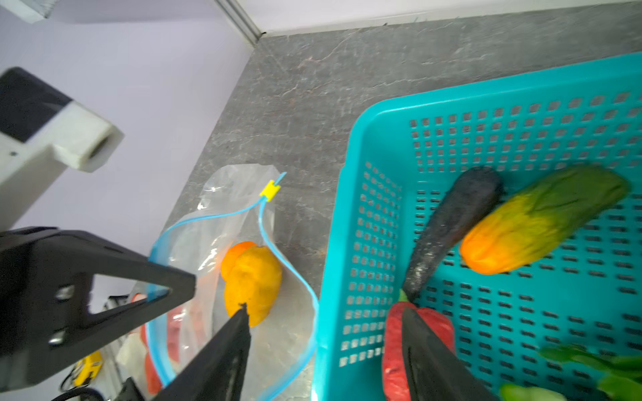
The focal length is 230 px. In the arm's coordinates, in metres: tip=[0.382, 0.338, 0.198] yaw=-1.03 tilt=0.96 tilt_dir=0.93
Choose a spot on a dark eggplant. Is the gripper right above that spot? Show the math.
Dark eggplant: at (471, 198)
Where the gripper would land: (404, 303)
Error right in the image: about 0.081 m
Error up in the image: about 0.086 m
Image right, in the arm's axes = (cos(yaw), sin(yaw)) = (cos(-1.03), sin(-1.03)) = (0.515, -0.857)
Image up, in the arm's axes = (-sin(yaw), cos(yaw)) = (0.857, 0.515)
Move = error right * image right + error up * image up = 0.081 * (0.515, -0.857) + 0.086 * (0.857, 0.515) = (0.115, -0.025) m
Goal = tip + move = (0.382, 0.338) + (0.115, -0.025) = (0.497, 0.313) m
Distance to move = sqrt(0.115^2 + (-0.025)^2) = 0.118 m
Lined up (within 0.02 m)? 0.118 >= 0.02, so no
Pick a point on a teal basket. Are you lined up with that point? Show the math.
Teal basket: at (527, 124)
Where the gripper would land: (404, 303)
Error right in the image: about 0.126 m
Error up in the image: about 0.126 m
Image right, in the arm's axes = (cos(yaw), sin(yaw)) = (cos(-1.03), sin(-1.03)) = (0.515, -0.857)
Image up, in the arm's axes = (-sin(yaw), cos(yaw)) = (0.857, 0.515)
Move = error right * image right + error up * image up = 0.126 * (0.515, -0.857) + 0.126 * (0.857, 0.515) = (0.173, -0.043) m
Goal = tip + move = (0.382, 0.338) + (0.173, -0.043) = (0.555, 0.295) m
Distance to move = sqrt(0.173^2 + (-0.043)^2) = 0.178 m
Lined up (within 0.02 m)? 0.178 >= 0.02, so no
